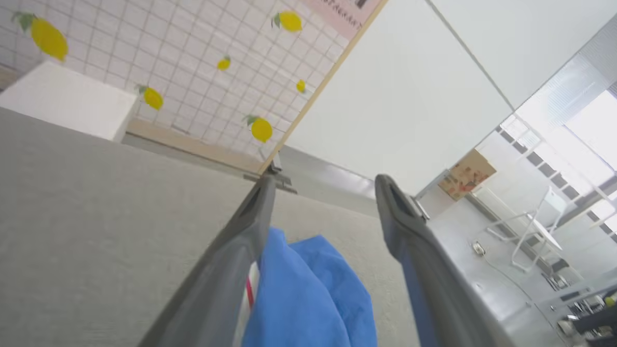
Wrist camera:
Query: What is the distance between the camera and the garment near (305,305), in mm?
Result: About 244 mm.
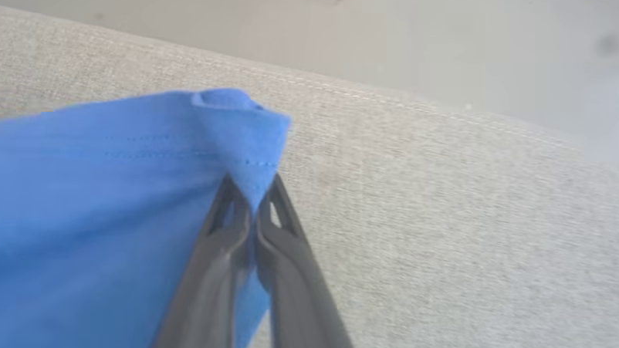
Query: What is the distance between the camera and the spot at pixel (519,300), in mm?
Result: About 244 mm.
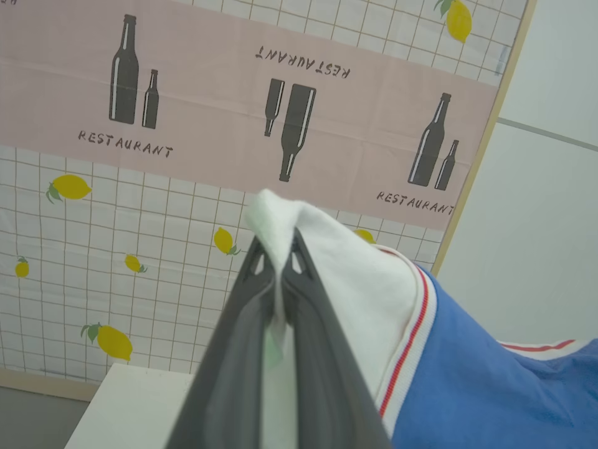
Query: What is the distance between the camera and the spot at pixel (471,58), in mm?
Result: About 595 mm.
